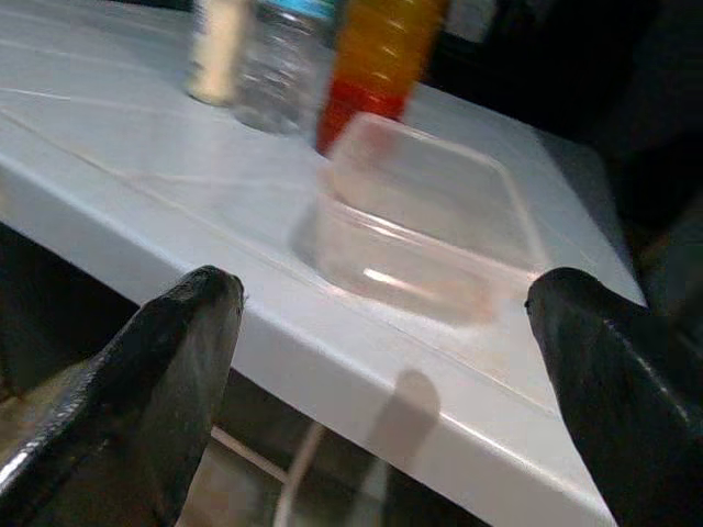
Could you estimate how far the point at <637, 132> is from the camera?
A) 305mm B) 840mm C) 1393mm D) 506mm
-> B
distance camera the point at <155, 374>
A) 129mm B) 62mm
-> B
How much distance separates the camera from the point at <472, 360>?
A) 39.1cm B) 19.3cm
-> B
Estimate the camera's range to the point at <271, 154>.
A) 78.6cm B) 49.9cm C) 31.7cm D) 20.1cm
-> C
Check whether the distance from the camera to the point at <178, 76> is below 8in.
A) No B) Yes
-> A
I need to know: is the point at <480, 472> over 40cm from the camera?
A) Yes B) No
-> B
